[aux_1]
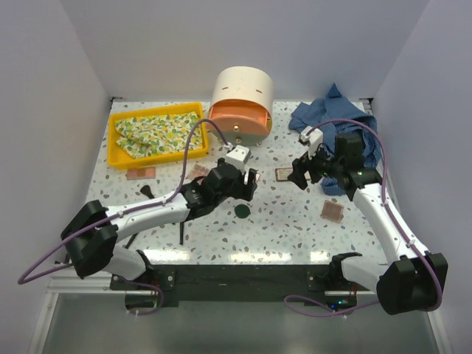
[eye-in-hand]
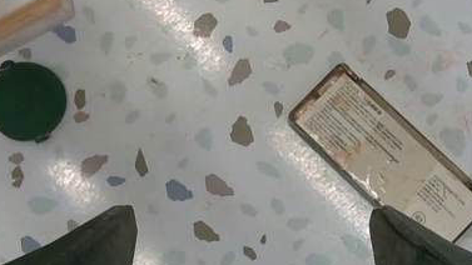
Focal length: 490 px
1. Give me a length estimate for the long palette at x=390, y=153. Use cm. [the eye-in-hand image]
The length of the long palette at x=390, y=153 is about 12.9 cm.
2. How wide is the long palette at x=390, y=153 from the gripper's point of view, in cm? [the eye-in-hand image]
The long palette at x=390, y=153 has a width of 5.4 cm.
